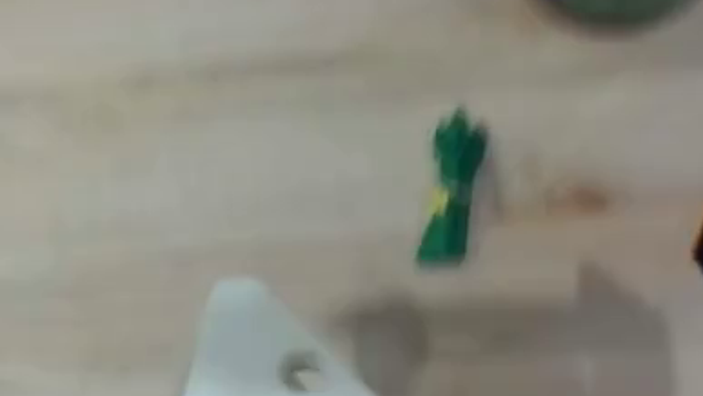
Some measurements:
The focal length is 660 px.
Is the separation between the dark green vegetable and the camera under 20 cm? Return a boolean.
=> false
